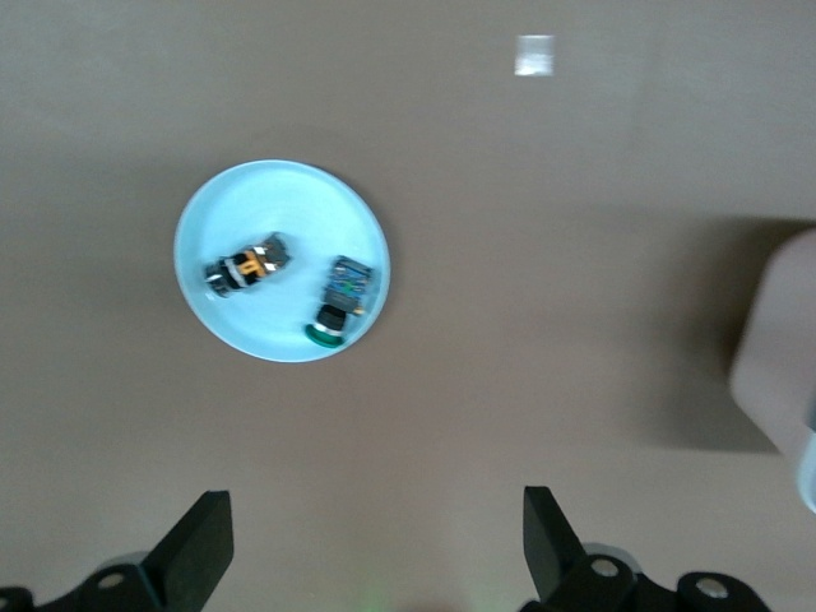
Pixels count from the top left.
### Estimate the camera's range to the plate. Reply in plain English.
0.438 meters.

### Please work out how wide the plate is. Reply in plain English.
The plate: about 0.188 meters.

